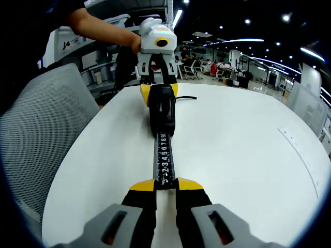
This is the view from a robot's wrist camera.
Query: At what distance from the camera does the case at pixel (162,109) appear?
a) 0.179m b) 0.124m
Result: a
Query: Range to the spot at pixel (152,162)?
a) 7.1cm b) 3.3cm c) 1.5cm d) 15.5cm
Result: d
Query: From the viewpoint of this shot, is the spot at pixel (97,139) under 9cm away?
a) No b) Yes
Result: a
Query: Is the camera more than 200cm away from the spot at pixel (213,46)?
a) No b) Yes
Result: b
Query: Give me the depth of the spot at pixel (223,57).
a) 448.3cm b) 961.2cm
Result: a
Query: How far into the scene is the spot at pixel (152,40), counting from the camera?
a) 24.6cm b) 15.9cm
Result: b
